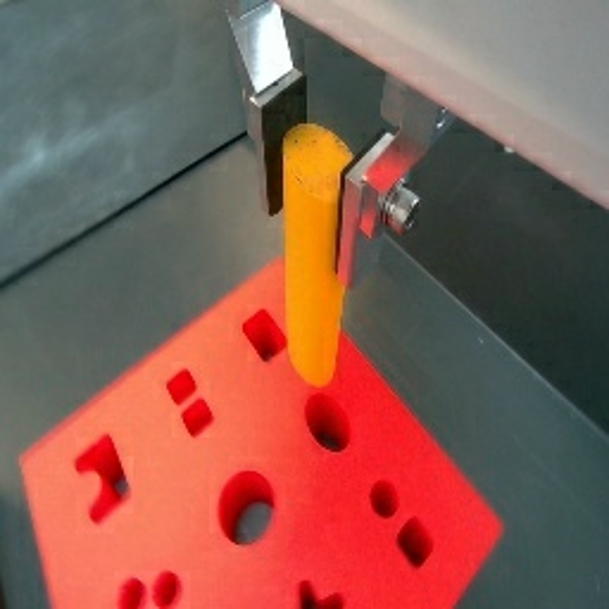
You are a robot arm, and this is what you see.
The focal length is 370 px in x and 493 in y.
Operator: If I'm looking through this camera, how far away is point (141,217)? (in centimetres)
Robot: Around 45.1cm.
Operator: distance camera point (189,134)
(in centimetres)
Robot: About 48.9cm from the camera.
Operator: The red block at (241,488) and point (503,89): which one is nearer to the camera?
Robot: That's point (503,89).
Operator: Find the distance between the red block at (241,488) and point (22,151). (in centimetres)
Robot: About 38.6cm apart.
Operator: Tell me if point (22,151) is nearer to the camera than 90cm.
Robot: Yep.
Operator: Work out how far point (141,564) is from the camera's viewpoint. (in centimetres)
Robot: It's roughly 22.2cm from the lens.
